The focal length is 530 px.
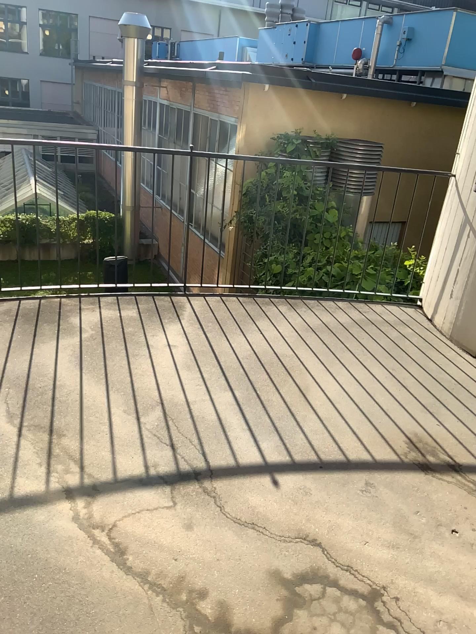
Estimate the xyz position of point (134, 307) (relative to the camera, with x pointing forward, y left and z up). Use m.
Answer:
(3.64, 0.72, 0.06)

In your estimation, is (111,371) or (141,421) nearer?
(141,421)

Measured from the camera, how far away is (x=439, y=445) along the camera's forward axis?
8.31 ft

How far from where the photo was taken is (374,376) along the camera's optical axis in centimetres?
310

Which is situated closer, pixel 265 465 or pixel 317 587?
pixel 317 587

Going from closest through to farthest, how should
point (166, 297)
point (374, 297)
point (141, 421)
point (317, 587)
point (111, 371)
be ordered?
point (317, 587) < point (141, 421) < point (111, 371) < point (166, 297) < point (374, 297)

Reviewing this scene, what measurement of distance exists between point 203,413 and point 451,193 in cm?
248

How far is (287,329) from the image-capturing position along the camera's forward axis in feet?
11.7

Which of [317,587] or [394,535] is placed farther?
[394,535]

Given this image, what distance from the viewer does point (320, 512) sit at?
6.70 feet

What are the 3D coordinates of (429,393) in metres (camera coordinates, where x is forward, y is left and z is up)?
(2.98, -1.07, -0.44)

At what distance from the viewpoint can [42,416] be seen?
7.89 ft

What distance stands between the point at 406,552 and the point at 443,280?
7.52ft

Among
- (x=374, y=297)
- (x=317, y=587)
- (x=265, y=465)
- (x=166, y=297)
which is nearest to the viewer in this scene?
(x=317, y=587)

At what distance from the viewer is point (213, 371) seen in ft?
9.63

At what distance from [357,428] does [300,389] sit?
0.41 metres

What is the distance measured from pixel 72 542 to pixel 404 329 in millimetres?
2708

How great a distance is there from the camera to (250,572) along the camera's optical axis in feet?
5.77

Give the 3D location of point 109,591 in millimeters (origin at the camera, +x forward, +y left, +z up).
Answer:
(1635, 401, -854)

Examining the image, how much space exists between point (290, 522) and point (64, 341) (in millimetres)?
1736

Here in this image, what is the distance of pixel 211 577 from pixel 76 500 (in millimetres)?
582

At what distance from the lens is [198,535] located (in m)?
1.88

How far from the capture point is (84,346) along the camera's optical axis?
3.04 metres
